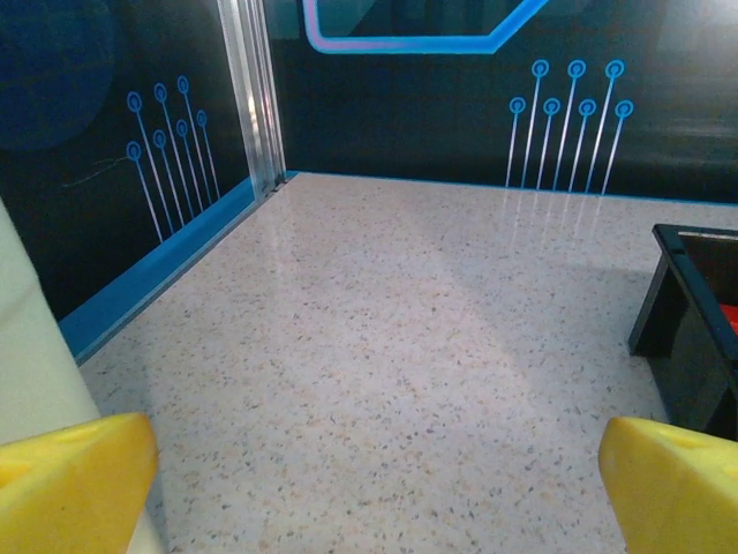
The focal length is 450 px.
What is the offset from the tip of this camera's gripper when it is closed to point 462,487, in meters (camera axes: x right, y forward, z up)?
(0.045, 0.128, -0.070)

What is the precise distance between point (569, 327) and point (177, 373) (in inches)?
10.65

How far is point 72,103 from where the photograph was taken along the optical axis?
0.35 metres

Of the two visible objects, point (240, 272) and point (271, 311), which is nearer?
point (271, 311)

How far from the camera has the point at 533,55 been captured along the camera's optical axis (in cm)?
47.8

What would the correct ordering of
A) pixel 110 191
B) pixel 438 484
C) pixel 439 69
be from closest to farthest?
pixel 438 484
pixel 110 191
pixel 439 69

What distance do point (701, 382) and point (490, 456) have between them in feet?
0.35

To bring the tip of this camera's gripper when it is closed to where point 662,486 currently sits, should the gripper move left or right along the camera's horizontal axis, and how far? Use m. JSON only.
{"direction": "right", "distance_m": 0.047}

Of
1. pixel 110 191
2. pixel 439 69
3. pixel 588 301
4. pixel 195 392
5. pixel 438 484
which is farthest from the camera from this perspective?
pixel 439 69

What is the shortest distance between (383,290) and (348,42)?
33.0cm

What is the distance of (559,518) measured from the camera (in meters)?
0.21

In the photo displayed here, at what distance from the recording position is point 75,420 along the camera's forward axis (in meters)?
0.14

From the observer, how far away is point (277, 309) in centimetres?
34.7

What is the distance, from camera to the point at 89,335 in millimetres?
363

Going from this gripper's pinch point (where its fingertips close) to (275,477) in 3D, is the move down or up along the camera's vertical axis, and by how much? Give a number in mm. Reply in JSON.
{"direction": "down", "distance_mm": 69}

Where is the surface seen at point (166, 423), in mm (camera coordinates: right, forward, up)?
(-118, 261, -86)

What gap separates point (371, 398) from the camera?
271mm

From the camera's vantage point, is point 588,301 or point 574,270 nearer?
point 588,301

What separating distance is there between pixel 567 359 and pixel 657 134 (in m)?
0.34

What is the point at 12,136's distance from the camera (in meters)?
0.32

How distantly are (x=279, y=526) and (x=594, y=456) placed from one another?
0.16m

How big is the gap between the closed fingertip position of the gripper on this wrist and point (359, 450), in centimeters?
15.9

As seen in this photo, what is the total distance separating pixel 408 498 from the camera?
217mm

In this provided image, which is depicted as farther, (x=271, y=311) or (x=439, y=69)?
(x=439, y=69)

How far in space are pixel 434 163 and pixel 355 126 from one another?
0.364 ft

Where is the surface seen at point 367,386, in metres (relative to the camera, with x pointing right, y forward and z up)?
(-0.001, 0.279, -0.068)

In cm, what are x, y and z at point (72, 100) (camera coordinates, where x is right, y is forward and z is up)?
(-23.5, 35.2, 13.9)
